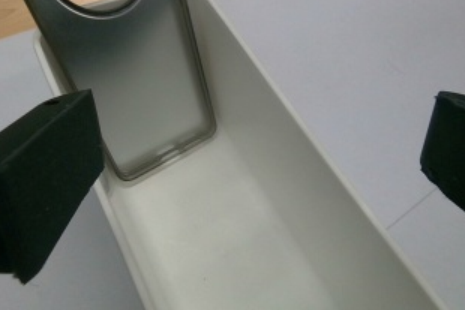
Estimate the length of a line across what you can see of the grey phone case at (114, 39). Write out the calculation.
True size ≈ 7.9 cm
Opposite edges: (62, 67), (186, 3)
Size in pixels = √((186 - 62)² + (67 - 3)²) = 140 px
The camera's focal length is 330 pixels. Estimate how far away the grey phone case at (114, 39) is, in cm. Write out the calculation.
Depth = focal length × true size / size in pixels = 330 × 7.9 / 140 = 18.6 cm
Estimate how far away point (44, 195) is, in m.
0.066
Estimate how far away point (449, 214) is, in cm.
24.3
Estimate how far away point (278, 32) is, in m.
0.319
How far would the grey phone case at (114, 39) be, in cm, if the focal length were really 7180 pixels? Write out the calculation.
Depth = focal length × true size / size in pixels = 7180 × 7.9 / 140 = 405.2 cm
